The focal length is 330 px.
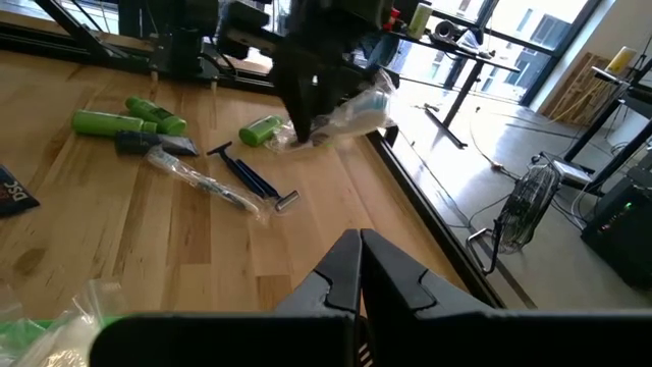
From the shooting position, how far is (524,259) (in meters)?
2.036

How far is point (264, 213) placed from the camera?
427 mm

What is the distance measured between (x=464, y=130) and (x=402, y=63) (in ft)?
3.790

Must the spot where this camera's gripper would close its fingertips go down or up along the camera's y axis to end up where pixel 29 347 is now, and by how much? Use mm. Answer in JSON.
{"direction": "down", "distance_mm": 79}

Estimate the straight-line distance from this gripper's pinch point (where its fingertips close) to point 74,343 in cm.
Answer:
19.9

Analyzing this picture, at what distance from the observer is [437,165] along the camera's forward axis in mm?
2734

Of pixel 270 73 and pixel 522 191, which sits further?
pixel 522 191

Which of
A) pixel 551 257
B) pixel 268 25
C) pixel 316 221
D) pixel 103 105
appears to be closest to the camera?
pixel 268 25

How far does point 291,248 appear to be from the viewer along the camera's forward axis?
397 mm

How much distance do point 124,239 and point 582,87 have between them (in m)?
5.859

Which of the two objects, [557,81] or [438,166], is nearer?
[438,166]

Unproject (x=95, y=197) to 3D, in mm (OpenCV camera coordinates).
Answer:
(-266, 16, 365)

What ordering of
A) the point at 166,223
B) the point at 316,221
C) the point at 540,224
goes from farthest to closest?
the point at 540,224 → the point at 316,221 → the point at 166,223

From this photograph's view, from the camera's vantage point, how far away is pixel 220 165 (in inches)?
18.84

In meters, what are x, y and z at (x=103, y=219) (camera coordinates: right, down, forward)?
(-0.244, 0.039, 0.346)

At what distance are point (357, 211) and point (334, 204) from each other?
0.035 metres

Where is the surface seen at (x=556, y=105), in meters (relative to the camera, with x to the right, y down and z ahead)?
(3.288, -1.131, 4.785)

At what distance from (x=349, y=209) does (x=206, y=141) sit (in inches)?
9.77

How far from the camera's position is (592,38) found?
4257 millimetres

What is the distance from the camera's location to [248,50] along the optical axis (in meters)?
0.307

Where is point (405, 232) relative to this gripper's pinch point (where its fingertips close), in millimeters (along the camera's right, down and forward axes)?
(98, 56, 378)

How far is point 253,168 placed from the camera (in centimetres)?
49.5

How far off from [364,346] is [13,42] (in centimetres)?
72.2

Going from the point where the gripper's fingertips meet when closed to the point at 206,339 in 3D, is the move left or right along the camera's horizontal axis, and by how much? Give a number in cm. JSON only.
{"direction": "left", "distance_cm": 2.4}

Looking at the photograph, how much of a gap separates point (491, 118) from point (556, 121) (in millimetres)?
1623

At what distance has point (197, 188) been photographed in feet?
1.398

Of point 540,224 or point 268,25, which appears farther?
point 540,224
